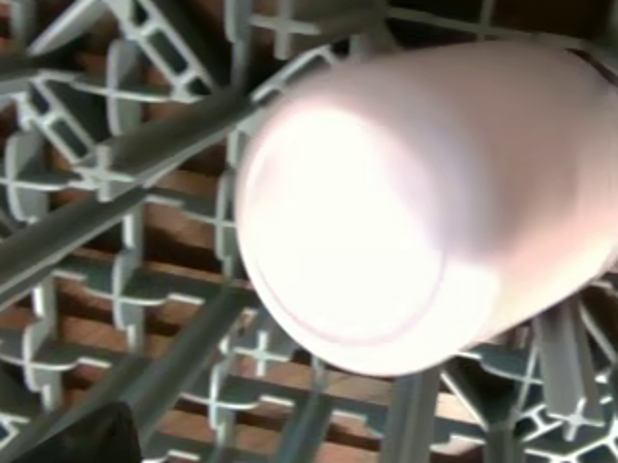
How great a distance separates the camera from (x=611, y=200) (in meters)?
0.13

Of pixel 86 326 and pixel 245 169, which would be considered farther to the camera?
pixel 86 326

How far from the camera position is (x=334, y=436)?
0.883 feet

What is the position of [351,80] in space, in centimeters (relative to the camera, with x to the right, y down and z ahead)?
(0.8, -2.8, 11.5)

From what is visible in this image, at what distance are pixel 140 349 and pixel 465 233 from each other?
193 mm

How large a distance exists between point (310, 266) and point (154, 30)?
0.397ft

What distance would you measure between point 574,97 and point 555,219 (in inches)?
1.39

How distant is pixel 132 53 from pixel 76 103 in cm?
3.1

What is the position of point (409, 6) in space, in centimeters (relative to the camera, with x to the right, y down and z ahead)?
(3.1, -6.9, 18.9)

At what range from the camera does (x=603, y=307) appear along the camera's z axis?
0.20 metres

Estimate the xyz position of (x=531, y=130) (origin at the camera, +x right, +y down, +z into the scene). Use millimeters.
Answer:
(43, -20, 116)

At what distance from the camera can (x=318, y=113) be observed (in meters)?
0.11

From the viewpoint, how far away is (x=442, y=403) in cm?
23.4

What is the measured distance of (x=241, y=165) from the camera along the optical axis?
5.17 inches

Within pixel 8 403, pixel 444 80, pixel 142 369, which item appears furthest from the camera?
pixel 8 403

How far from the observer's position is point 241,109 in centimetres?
20.2

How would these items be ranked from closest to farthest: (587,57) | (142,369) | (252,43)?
(587,57), (252,43), (142,369)

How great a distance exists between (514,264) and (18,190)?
0.19m

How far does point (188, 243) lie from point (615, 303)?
158mm

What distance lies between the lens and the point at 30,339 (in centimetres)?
26.5

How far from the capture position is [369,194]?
11.1cm

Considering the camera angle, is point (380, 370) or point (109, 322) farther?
point (109, 322)

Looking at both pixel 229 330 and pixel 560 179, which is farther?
pixel 229 330
